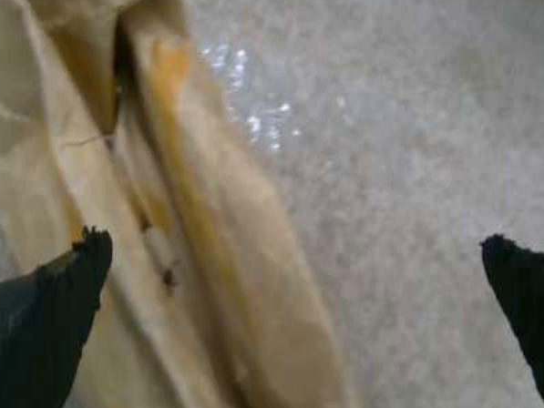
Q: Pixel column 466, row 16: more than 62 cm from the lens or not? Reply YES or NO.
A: NO
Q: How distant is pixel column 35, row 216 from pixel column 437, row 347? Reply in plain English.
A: The distance from pixel column 437, row 347 to pixel column 35, row 216 is 17.7 cm.
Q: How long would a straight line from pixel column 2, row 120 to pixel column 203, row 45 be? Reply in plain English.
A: The straight-line distance between pixel column 2, row 120 and pixel column 203, row 45 is 11.0 cm.
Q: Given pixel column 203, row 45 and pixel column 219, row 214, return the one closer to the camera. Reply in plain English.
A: Of pixel column 219, row 214 and pixel column 203, row 45, the one nearer the lens is pixel column 219, row 214.
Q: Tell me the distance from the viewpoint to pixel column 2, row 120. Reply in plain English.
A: The camera is separated from pixel column 2, row 120 by 15.0 cm.
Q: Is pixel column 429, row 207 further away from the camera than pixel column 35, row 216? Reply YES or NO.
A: YES
